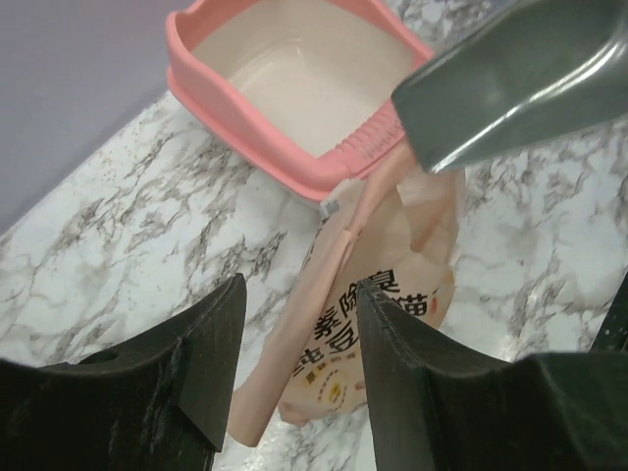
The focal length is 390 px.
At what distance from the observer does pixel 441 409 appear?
50 mm

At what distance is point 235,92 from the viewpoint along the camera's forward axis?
43.5 centimetres

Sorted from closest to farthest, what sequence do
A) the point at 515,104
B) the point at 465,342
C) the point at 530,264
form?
the point at 515,104, the point at 465,342, the point at 530,264

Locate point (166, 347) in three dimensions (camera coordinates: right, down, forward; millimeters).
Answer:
(-32, 23, 82)

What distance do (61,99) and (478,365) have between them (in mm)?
623

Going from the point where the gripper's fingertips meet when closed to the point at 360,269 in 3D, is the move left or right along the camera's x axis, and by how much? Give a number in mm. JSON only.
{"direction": "right", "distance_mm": 36}

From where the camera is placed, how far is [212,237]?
0.520 metres

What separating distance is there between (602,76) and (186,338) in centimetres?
22.7

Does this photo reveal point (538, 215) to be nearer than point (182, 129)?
Yes

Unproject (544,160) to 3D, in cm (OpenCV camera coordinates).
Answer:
(31.9, -11.2, 53.4)

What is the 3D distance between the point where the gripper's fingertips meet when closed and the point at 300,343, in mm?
41

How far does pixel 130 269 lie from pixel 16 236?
188 millimetres

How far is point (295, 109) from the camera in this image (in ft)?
1.948

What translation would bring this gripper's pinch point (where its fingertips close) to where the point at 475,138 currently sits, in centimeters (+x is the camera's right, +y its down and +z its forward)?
(9.3, -7.4, 5.9)

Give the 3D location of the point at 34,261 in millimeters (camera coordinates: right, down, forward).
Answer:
(-389, 29, 524)

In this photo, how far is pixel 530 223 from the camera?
0.498 meters

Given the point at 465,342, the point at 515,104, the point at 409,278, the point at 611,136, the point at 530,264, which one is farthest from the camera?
the point at 611,136

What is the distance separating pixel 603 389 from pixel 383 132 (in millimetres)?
449

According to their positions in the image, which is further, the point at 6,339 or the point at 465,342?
the point at 6,339

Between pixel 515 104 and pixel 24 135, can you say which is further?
pixel 24 135

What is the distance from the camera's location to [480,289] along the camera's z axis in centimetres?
46.8

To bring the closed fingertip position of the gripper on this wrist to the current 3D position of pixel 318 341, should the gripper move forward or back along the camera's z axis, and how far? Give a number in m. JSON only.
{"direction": "forward", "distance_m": 0.120}

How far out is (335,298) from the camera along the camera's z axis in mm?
254

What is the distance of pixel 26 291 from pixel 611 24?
2.113ft

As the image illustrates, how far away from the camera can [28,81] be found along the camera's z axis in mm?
475

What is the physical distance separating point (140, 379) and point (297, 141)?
1.753 ft

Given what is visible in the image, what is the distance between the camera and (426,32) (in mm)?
648
